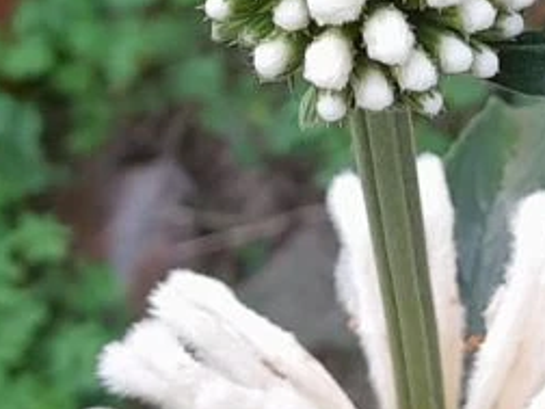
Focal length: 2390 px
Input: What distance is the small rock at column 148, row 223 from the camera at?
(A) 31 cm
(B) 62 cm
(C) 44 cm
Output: (B) 62 cm
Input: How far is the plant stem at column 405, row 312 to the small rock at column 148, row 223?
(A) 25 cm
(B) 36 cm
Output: (B) 36 cm
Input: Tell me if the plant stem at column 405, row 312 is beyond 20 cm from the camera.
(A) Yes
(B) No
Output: (A) Yes
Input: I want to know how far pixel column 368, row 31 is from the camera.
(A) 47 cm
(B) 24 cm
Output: (B) 24 cm
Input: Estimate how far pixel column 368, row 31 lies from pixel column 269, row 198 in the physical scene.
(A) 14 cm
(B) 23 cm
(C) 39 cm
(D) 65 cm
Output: (C) 39 cm
